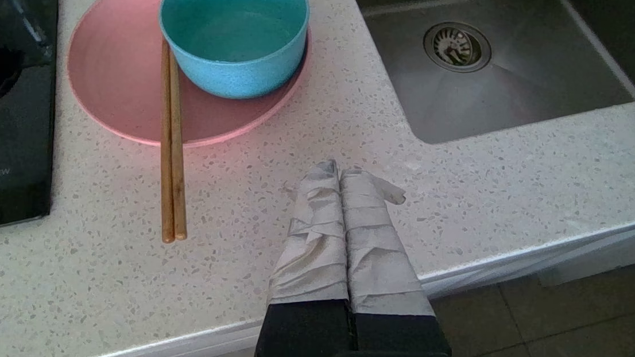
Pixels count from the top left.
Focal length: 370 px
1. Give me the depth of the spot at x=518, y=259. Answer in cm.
28.8 cm.
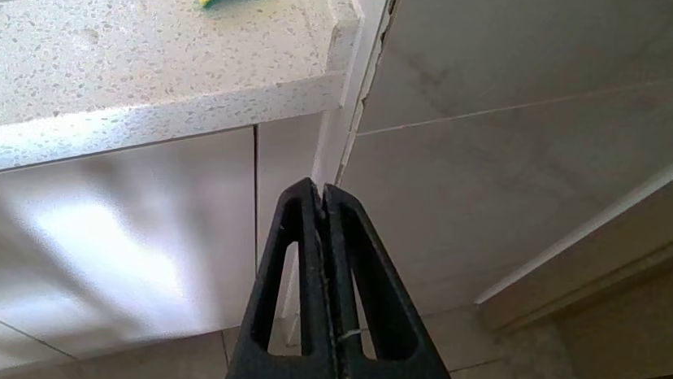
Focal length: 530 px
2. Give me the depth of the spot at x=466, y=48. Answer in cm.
31.0 cm.
